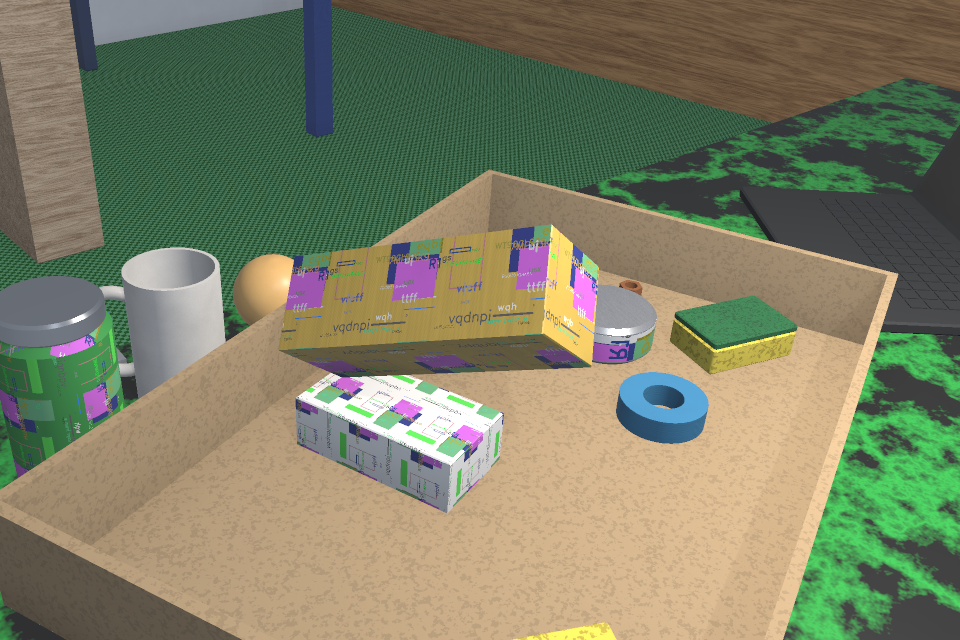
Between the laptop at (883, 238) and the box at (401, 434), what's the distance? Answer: 667 millimetres
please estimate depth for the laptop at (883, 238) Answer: 1054 millimetres
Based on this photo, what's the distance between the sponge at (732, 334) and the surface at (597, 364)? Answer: 116 millimetres
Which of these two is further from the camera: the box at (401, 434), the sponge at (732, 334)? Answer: The sponge
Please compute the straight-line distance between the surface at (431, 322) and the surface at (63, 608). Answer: 256 millimetres
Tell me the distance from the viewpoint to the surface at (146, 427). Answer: 605 millimetres
